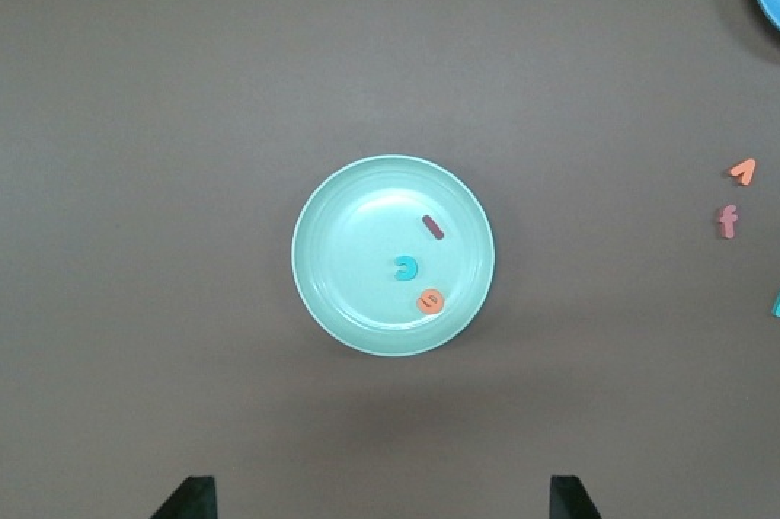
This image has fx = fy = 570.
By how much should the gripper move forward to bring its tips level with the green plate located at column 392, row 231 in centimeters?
Approx. 40.8 cm.
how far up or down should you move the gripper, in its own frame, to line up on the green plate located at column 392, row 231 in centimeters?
Estimate: 7.0 cm up.
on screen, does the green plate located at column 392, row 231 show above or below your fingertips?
In the picture, the green plate located at column 392, row 231 is above the fingertips.
